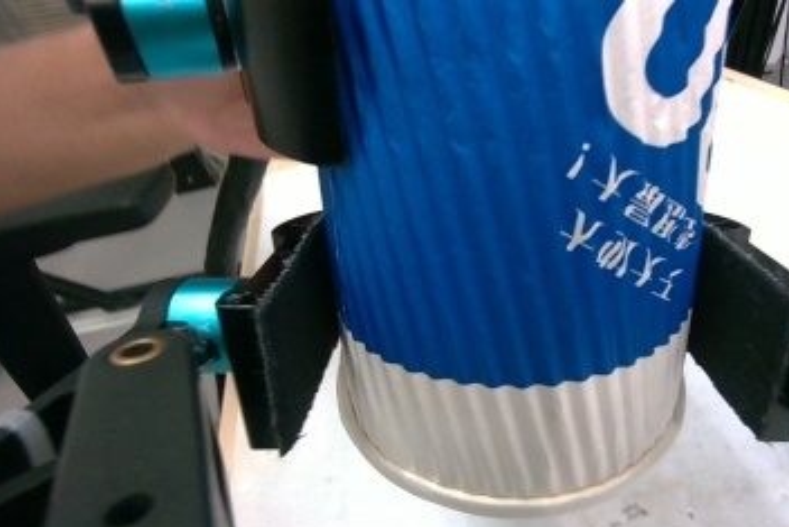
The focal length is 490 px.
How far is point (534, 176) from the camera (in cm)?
6.6
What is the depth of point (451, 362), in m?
0.080
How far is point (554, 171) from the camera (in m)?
0.066
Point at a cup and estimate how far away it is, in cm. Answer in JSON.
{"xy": [496, 225], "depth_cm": 6.9}
